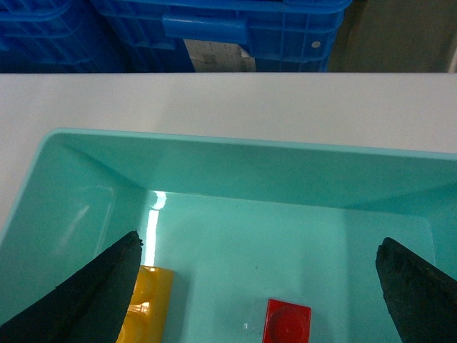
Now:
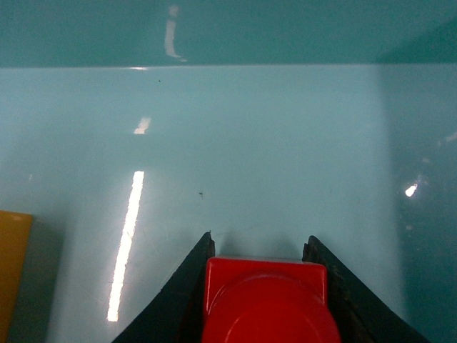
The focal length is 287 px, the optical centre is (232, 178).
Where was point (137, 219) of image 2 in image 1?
[225, 277]
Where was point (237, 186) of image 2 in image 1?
[273, 265]
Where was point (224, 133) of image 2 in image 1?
[267, 237]
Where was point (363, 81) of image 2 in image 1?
[335, 217]
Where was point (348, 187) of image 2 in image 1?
[325, 270]
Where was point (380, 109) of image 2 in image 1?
[343, 232]
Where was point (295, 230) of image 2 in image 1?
[299, 289]
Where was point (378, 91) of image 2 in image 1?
[343, 223]
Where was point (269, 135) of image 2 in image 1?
[289, 240]
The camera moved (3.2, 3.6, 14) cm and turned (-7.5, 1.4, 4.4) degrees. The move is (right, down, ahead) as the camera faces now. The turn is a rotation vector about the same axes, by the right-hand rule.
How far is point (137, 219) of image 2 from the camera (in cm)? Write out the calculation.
Match in image 1: (225, 277)
Lens distortion: small
Corrected for the turn = (225, 277) rotated by (7.5, -1.4, -4.4) degrees = (224, 237)
Shift in x = 224 - 137 = 87 px
Pixels from centre = 224 - 232 = -8 px
Depth = (focal length * move right - pixels from centre * move ahead) / shift = (287 * 3.2 - (-8) * 14) / 87 = (918.4 - (-112)) / 87 = 1030.4 / 87 = 11.8 cm
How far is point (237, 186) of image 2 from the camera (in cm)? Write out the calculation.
Match in image 1: (273, 265)
Lens distortion: small
Corrected for the turn = (273, 265) rotated by (7.5, -1.4, -4.4) degrees = (270, 222)
Shift in y = 222 - 186 = 36 px
Pixels from centre = 222 - 178 = 44 px
Depth = (focal length * move down - pixels from centre * move ahead) / shift = (287 * 3.6 - 44 * 14) / 36 = (1033.2 - 616) / 36 = 417.2 / 36 = 11.6 cm
